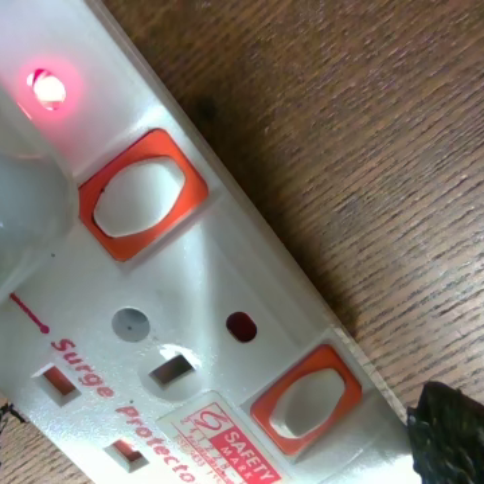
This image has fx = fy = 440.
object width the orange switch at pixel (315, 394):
0.021 metres
